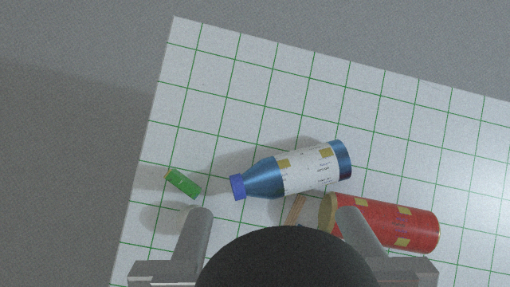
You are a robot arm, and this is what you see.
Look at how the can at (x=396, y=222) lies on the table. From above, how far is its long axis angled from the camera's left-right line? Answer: 11°.
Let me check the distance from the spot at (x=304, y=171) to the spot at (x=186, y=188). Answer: 130 millimeters.
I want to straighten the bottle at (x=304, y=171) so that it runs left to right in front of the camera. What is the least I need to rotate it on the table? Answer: 14°.
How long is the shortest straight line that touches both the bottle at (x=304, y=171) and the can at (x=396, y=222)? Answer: 9 millimeters.
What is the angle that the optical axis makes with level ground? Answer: 82°.
